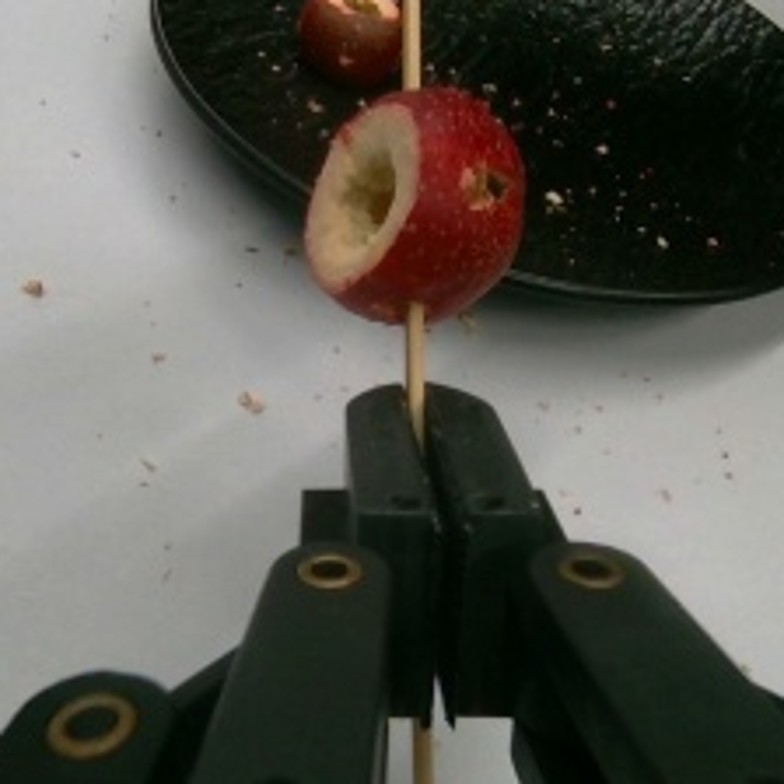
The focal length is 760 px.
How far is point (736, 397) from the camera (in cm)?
18.0
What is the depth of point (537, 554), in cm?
7.2
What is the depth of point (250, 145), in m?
0.168
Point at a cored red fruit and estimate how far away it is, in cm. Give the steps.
Location: (418, 204)
Opposite edges: (374, 320), (465, 93)
Apparent size = sqrt((465 - 374)**2 + (320 - 93)**2) = 245 px
Actual size ~ 2.8 cm
Depth = focal length * actual size / apparent size = 760 * 2.8 / 245 = 8.7 cm
